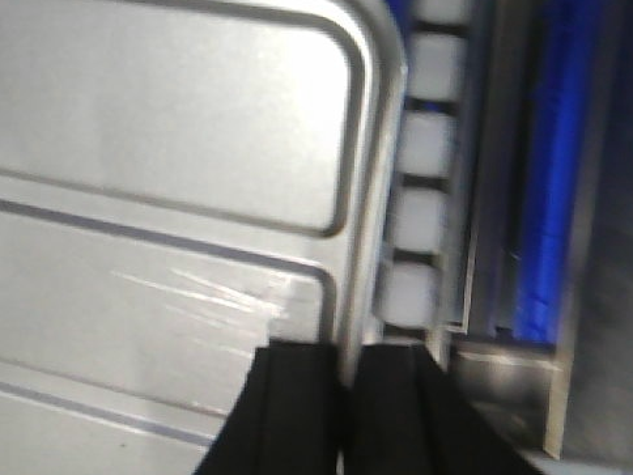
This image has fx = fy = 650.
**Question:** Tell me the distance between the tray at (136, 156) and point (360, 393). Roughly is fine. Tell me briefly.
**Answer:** I'd say 7 cm.

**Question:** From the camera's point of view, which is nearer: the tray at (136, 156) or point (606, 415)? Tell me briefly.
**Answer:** The nearer one is the tray at (136, 156).

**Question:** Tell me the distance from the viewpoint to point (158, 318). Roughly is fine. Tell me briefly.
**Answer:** Looks like 14 cm.

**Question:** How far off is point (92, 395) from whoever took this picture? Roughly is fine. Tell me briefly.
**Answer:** 14 cm or so.

